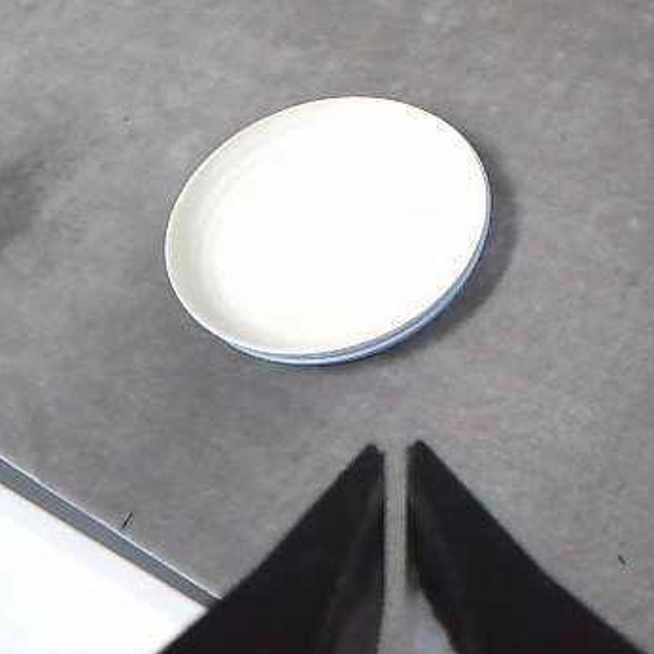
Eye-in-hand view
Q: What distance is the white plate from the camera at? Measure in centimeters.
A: about 54.6 centimeters
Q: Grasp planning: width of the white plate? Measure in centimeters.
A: about 20.3 centimeters
